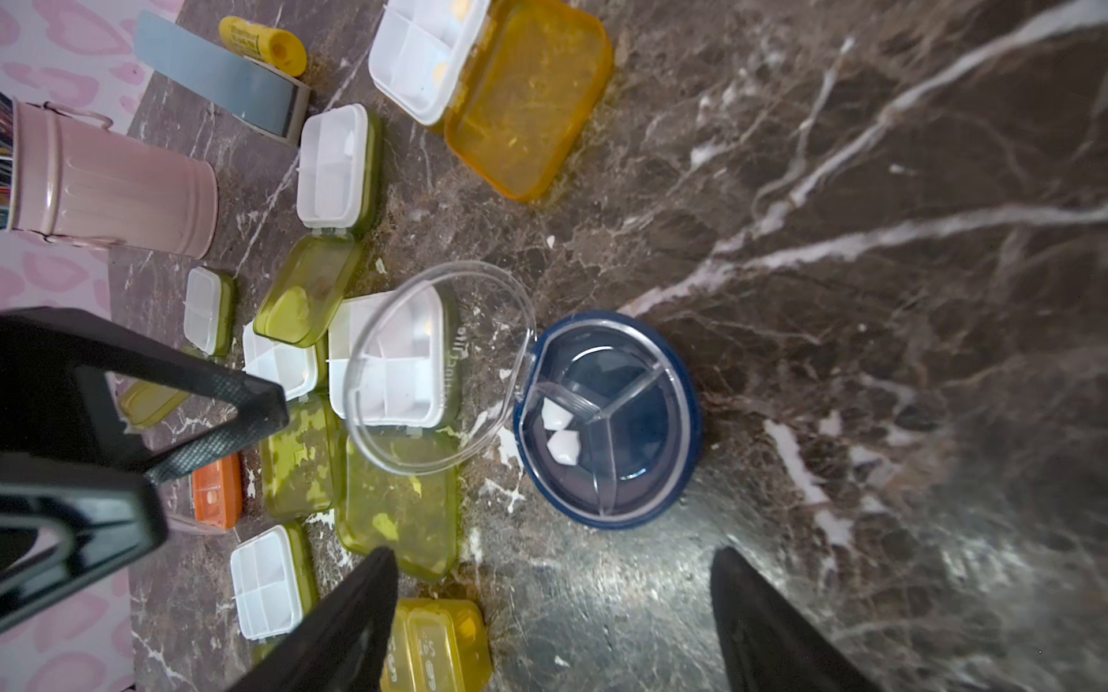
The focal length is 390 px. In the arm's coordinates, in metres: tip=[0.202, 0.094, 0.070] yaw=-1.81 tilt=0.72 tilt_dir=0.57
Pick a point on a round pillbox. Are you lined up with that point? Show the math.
Round pillbox: pixel (624, 431)
Spot straight below the gripper: (625, 505)
Gap right in the image ≈ -0.003 m
Gap up in the image ≈ 0.022 m
Image right, in the arm's axes = (cos(yaw), sin(yaw)) = (cos(-1.81), sin(-1.81)) = (-0.237, -0.972)
Image up, in the arm's axes = (-sin(yaw), cos(yaw)) = (0.972, -0.237)
Move = gap right * image right + gap up * image up = -0.003 * (-0.237, -0.972) + 0.022 * (0.972, -0.237) = (0.022, -0.002) m
New position = tip + move = (0.202, 0.094) + (0.022, -0.002) = (0.224, 0.092) m
Distance to move = sqrt(0.022^2 + (-0.002)^2) = 0.022 m
Lined up (within 0.02 m)? 0.022 >= 0.02, so no
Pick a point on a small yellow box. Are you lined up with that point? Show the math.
Small yellow box: pixel (438, 647)
Spot straight below the gripper: (625, 505)
Gap right in the image ≈ -0.086 m
Gap up in the image ≈ -0.075 m
Image right, in the arm's axes = (cos(yaw), sin(yaw)) = (cos(-1.81), sin(-1.81)) = (-0.237, -0.972)
Image up, in the arm's axes = (-sin(yaw), cos(yaw)) = (0.972, -0.237)
Move = gap right * image right + gap up * image up = -0.086 * (-0.237, -0.972) + (-0.075) * (0.972, -0.237) = (-0.053, 0.101) m
New position = tip + move = (0.202, 0.094) + (-0.053, 0.101) = (0.149, 0.195) m
Distance to move = sqrt((-0.053)^2 + 0.101^2) = 0.114 m
Lined up (within 0.02 m)? 0.114 >= 0.02, so no
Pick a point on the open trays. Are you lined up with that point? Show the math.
Open trays: pixel (332, 167)
Spot straight below the gripper: (625, 505)
Gap right in the image ≈ -0.186 m
Gap up in the image ≈ 0.151 m
Image right, in the arm's axes = (cos(yaw), sin(yaw)) = (cos(-1.81), sin(-1.81)) = (-0.237, -0.972)
Image up, in the arm's axes = (-sin(yaw), cos(yaw)) = (0.972, -0.237)
Move = gap right * image right + gap up * image up = -0.186 * (-0.237, -0.972) + 0.151 * (0.972, -0.237) = (0.191, 0.145) m
New position = tip + move = (0.202, 0.094) + (0.191, 0.145) = (0.393, 0.239) m
Distance to move = sqrt(0.191^2 + 0.145^2) = 0.240 m
Lined up (within 0.02 m)? 0.240 >= 0.02, so no
